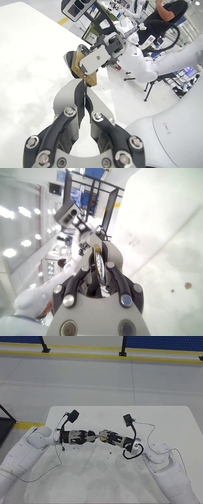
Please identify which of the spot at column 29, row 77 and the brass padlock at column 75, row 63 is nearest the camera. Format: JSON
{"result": "brass padlock at column 75, row 63"}
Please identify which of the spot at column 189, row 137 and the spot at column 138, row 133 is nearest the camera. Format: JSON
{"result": "spot at column 189, row 137"}
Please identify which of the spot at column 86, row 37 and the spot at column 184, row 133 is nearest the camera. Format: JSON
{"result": "spot at column 184, row 133"}
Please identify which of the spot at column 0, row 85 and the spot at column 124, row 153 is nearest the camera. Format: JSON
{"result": "spot at column 124, row 153"}
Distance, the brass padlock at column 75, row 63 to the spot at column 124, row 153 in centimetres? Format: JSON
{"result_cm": 10.5}
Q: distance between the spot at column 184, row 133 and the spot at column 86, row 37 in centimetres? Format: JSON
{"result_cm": 179.8}
